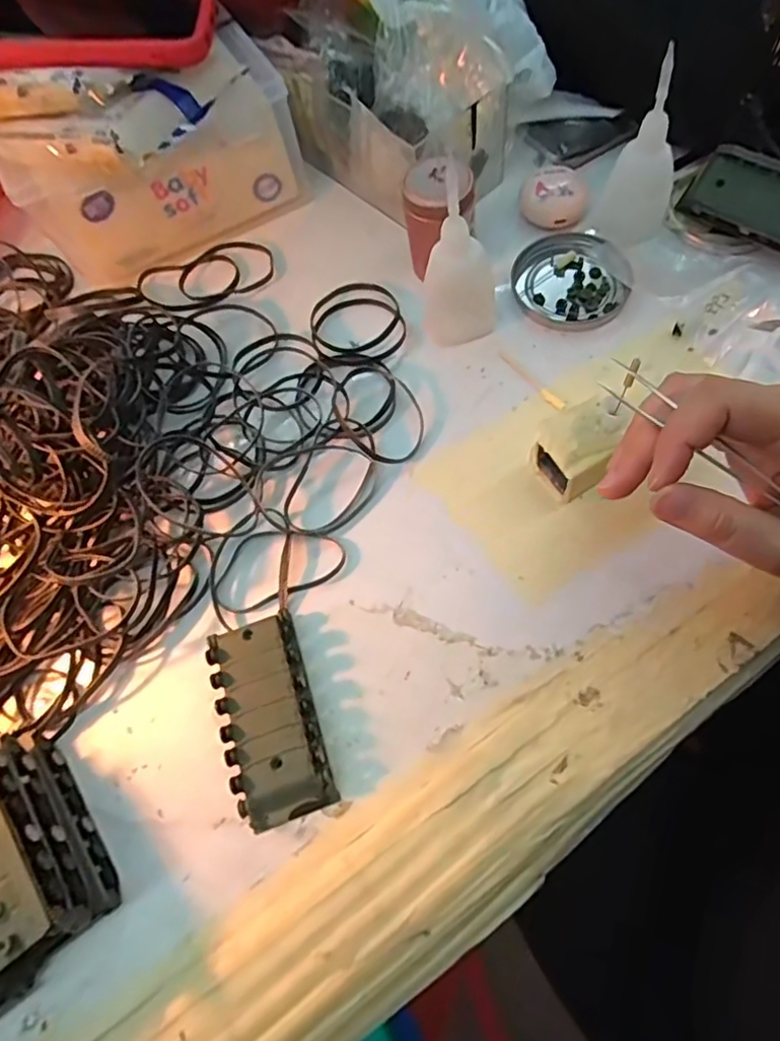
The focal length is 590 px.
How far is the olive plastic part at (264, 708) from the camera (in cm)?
29.6
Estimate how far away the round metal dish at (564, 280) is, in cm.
40.8
